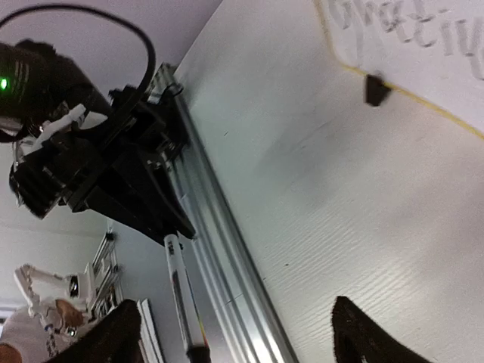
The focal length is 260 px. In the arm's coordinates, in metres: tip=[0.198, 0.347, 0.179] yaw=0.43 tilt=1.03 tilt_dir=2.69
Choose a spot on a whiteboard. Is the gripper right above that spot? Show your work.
Whiteboard: at (424, 44)
Spot straight below the gripper: (379, 269)
Offset right in the image ≈ 0.090 m
Offset up in the image ≈ 0.156 m
Image right, in the arm's axes = (cos(yaw), sin(yaw)) = (cos(0.43), sin(0.43)) = (0.909, 0.417)
Image up, in the arm's axes = (-sin(yaw), cos(yaw)) = (-0.417, 0.909)
Move = offset right × image right + offset up × image up = 0.090 × (0.909, 0.417) + 0.156 × (-0.417, 0.909) = (0.017, 0.179) m
Goal = tip + move = (0.198, 0.347) + (0.017, 0.179) = (0.215, 0.526) m
Distance to move = √(0.017² + 0.179²) = 0.180 m
Lined up (within 0.02 m)? 0.180 ≥ 0.02, so no
